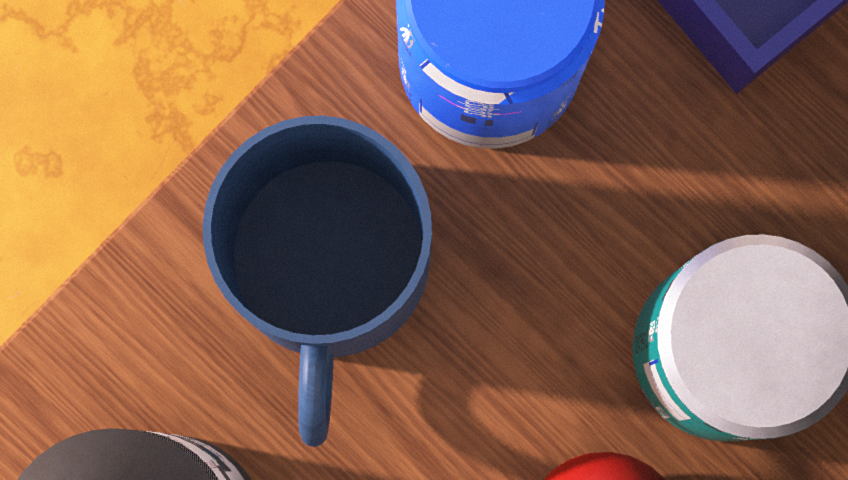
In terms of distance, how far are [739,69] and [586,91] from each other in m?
0.07

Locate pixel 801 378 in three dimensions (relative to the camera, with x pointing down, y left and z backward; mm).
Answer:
(50, -136, -855)

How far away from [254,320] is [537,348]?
0.15 meters

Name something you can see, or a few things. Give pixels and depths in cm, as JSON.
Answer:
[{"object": "mug", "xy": [319, 245], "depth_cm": 96.5}]

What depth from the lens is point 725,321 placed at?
2.811 ft

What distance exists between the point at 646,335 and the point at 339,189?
14.7cm

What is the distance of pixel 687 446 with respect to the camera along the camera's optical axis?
3.157 ft

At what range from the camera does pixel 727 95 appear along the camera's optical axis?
97.6cm

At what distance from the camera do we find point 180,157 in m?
1.74

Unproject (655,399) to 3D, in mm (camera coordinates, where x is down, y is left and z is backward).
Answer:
(63, -91, -933)

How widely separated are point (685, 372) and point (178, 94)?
944mm

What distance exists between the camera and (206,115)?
174.3cm

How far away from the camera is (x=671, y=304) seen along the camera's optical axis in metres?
0.86

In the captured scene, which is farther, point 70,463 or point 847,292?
point 847,292

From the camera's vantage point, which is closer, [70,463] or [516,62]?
[70,463]

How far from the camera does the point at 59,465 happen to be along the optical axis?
0.76 meters

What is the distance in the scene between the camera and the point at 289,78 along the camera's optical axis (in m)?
0.98

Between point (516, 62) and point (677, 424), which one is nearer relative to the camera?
point (516, 62)
